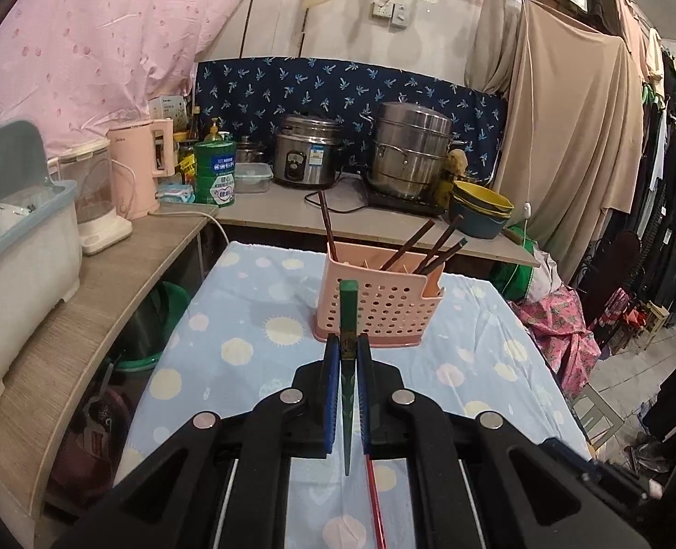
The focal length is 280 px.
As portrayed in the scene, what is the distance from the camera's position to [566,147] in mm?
910

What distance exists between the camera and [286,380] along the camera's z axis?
1.180 feet

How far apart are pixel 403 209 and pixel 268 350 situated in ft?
2.345

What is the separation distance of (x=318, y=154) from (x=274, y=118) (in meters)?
0.389

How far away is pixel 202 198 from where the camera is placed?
71.9cm

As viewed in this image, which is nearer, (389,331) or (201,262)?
(389,331)

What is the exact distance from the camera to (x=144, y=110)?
29.36 inches

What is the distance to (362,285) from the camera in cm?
37.8

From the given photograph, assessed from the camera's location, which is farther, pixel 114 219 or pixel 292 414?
pixel 114 219

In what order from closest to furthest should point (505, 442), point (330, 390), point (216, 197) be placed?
point (505, 442) → point (330, 390) → point (216, 197)

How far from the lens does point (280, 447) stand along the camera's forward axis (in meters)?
0.059

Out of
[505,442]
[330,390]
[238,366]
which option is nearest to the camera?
[505,442]

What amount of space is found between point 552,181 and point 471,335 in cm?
109.7

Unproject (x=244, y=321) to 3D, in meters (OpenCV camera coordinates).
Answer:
(-0.148, 0.075, 0.431)

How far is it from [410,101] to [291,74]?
525mm

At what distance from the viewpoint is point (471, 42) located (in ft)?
3.058

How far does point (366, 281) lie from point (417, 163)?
0.635m

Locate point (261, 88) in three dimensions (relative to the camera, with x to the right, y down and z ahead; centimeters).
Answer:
(-33.9, -79.7, 100.1)

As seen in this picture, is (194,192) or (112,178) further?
(194,192)

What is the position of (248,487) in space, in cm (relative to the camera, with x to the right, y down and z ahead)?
(-1.9, 4.5, 4.5)

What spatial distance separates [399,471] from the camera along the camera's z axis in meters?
0.271

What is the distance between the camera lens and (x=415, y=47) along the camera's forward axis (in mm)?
975

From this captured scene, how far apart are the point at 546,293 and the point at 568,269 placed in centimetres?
36.9
